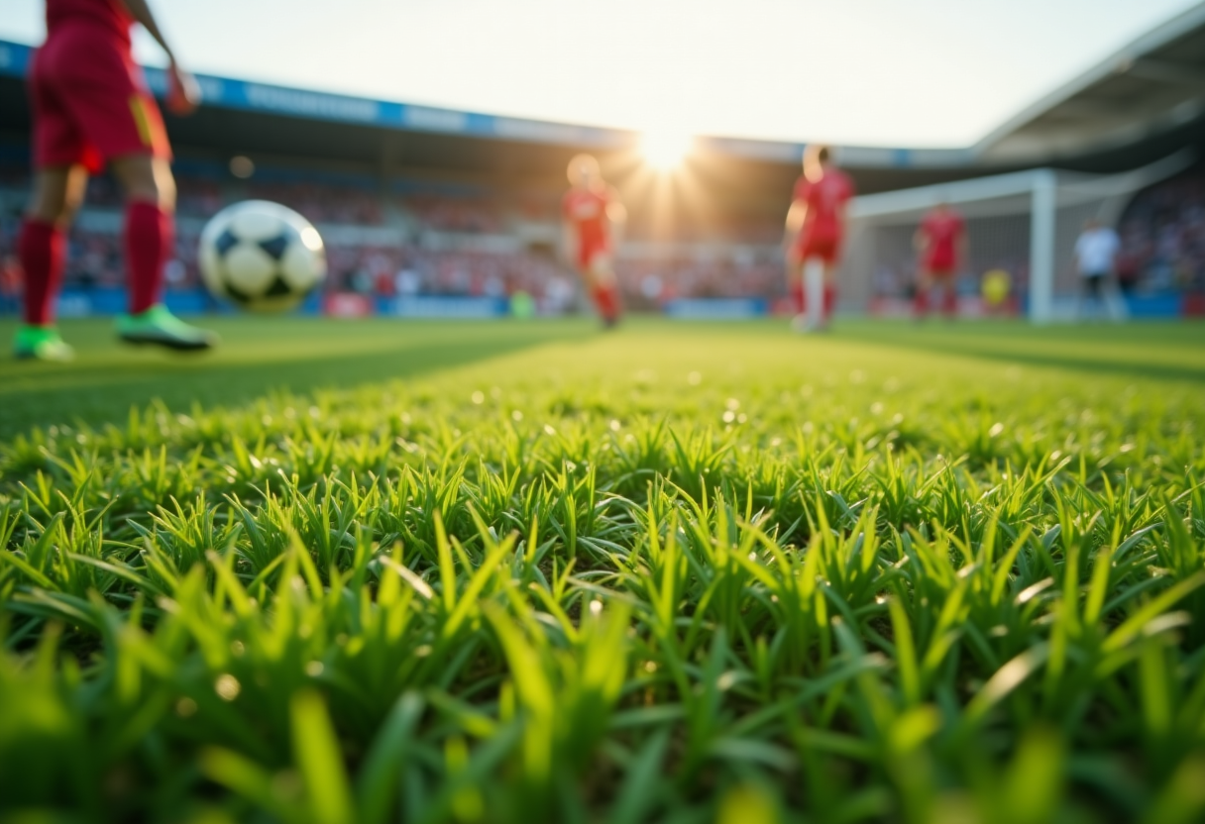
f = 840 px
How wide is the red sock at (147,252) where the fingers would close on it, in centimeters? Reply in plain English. In reality, the red sock at (147,252) is 11.5 cm wide.
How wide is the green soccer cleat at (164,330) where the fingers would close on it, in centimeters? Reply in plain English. In reality, the green soccer cleat at (164,330) is 10.0 cm wide.
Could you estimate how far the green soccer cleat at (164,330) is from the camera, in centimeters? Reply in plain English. The distance from the camera to the green soccer cleat at (164,330) is 219.7 cm.
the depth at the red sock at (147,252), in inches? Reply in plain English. In camera coordinates, the red sock at (147,252) has a depth of 84.9 in.
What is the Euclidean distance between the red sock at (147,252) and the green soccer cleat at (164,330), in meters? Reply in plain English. Measured in 3D, the distance from the red sock at (147,252) to the green soccer cleat at (164,330) is 0.203 m.
